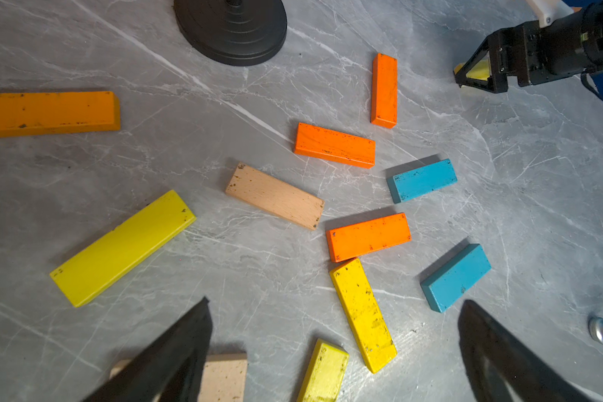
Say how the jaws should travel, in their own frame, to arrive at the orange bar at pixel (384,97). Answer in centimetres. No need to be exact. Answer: Go 6 centimetres to the right, 2 centimetres up and 25 centimetres forward.
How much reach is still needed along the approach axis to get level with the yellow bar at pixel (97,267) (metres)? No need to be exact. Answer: That'd be 0.07 metres.
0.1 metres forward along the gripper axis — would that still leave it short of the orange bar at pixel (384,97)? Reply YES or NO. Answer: YES.
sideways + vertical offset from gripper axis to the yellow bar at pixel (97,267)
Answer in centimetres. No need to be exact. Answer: To center the yellow bar at pixel (97,267) on the tool axis, the gripper moves 17 centimetres to the left and 5 centimetres down.
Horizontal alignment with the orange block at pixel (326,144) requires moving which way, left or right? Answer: Should be left.
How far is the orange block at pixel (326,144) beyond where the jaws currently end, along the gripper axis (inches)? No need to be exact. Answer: About 7 inches.
